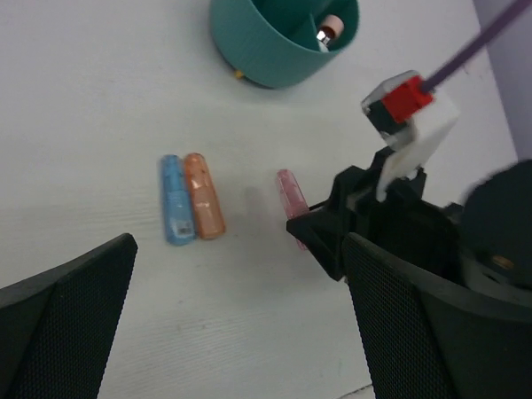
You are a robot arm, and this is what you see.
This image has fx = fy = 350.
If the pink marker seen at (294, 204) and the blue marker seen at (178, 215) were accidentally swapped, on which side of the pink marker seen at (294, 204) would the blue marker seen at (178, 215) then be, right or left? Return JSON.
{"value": "right"}

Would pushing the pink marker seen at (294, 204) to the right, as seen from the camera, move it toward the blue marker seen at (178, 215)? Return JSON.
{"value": "no"}

